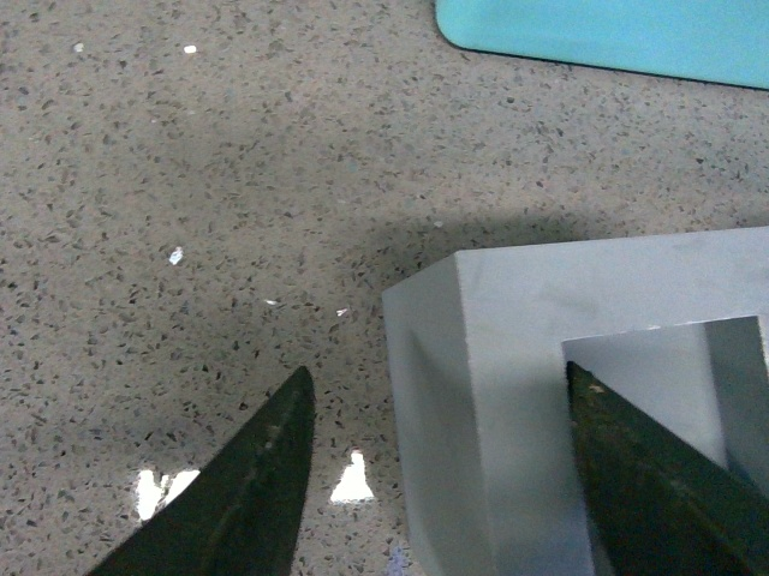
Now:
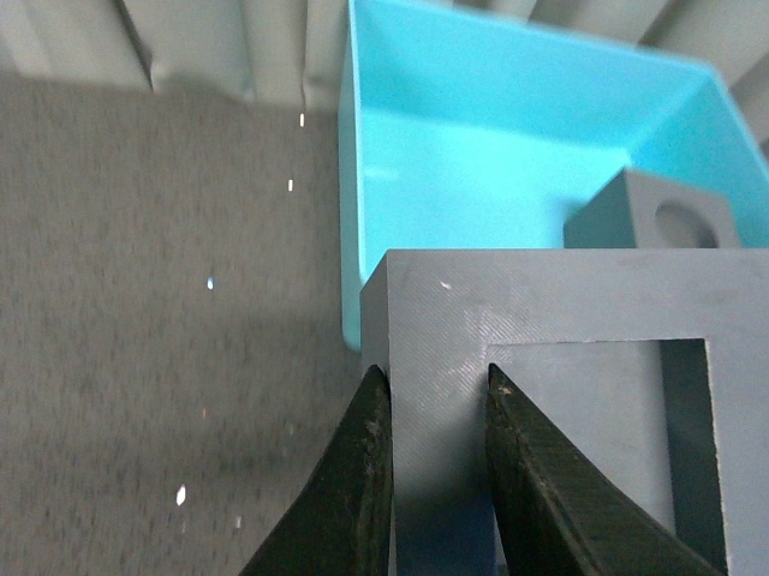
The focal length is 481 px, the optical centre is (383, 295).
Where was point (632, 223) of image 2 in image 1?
out of view
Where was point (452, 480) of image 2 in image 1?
moved
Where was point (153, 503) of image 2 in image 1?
[134, 260]
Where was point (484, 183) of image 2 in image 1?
out of view
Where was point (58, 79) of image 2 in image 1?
out of view
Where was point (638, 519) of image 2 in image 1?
on the gripper
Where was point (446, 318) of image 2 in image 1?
moved
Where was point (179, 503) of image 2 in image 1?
[177, 262]
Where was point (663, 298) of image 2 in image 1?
moved
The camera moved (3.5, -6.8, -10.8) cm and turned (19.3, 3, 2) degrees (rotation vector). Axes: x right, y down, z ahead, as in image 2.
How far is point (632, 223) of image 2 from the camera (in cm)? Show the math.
In image 1: out of view, so can't triangulate
Depth by eye ≈ 32.5 cm
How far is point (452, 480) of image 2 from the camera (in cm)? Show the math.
In image 1: it moved, so can't triangulate
Depth by eye ≈ 8.9 cm
